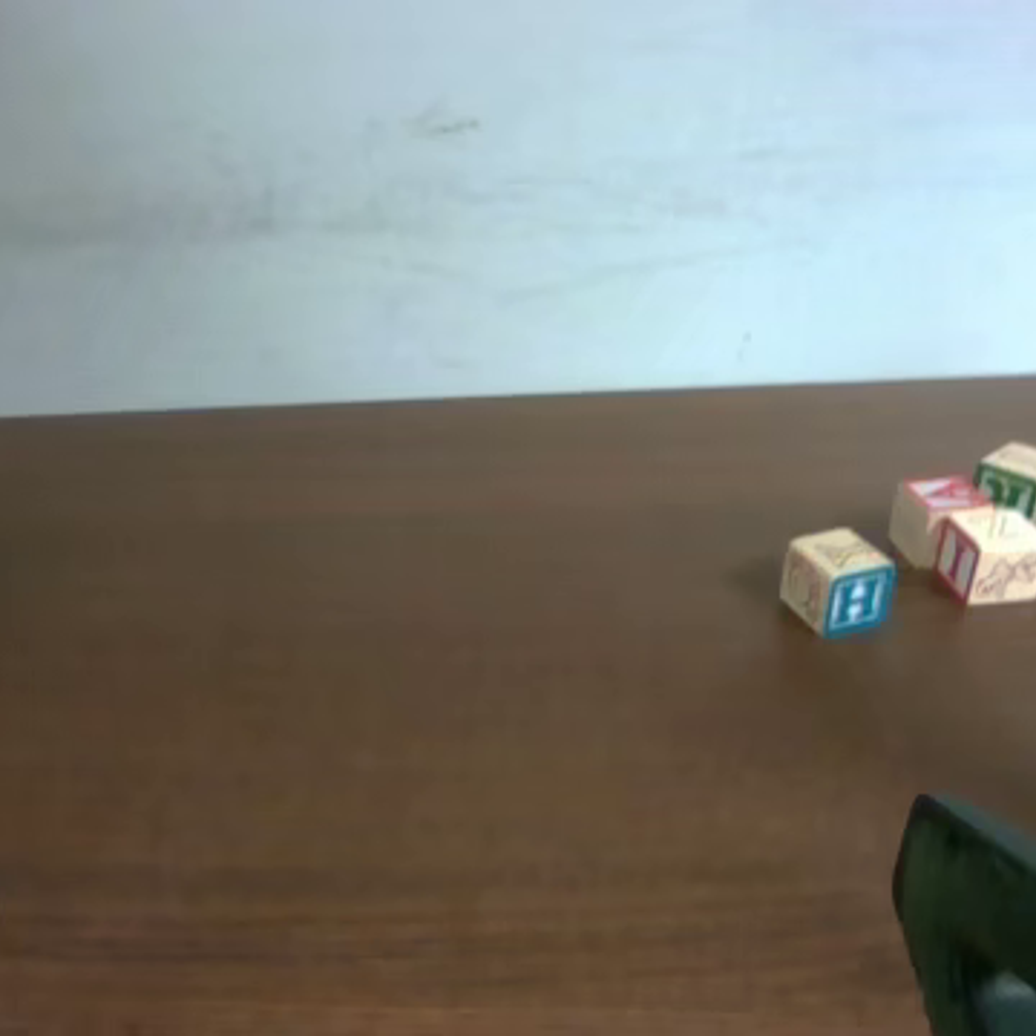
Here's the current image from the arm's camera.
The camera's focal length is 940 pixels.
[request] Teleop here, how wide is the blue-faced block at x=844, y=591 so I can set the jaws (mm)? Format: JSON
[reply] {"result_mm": 43}
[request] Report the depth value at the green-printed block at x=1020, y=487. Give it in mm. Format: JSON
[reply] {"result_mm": 431}
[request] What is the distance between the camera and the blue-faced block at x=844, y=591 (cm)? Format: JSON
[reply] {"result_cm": 37.4}
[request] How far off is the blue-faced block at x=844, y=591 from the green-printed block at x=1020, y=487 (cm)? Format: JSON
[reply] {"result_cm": 12.8}
